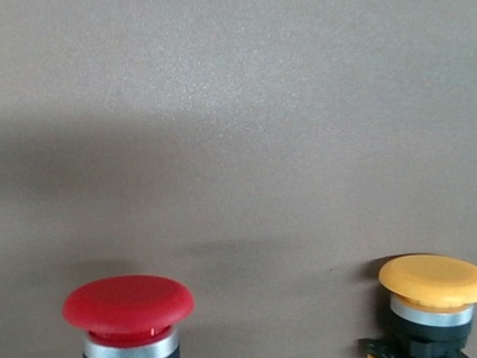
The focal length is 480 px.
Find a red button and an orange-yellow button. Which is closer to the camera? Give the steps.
Red button: at (128, 311), depth ≈ 13.4 cm
Orange-yellow button: at (433, 282), depth ≈ 17.5 cm
Comparison: 13.4 < 17.5
Closer: red button
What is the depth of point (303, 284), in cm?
19.7
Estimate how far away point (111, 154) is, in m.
0.181
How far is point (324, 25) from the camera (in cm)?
17.5
